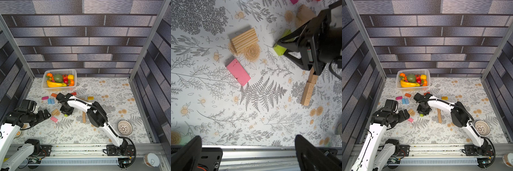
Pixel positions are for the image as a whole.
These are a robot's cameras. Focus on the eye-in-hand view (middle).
Query: Q: in the gripper's own frame, how should the end effector translate to align with the pink block at (x=237, y=71), in cm? A rough figure will do.
Result: 2 centimetres left, 1 centimetre up
Query: How much reach is still needed along the approach axis to get level with the striped tan block at (x=244, y=39), in cm? A rough figure will do.
Result: 17 centimetres
Query: Tell me how much farther the gripper must advance to line up with the pink block at (x=237, y=71). Answer in cm. A rough figure will do.
Result: 15 centimetres
Query: Compute the x-y correction (tool frame, no approach) needed to point the gripper at the striped tan block at (x=244, y=39). Answer in cm. A rough figure will do.
Result: 1 centimetre left, 8 centimetres up
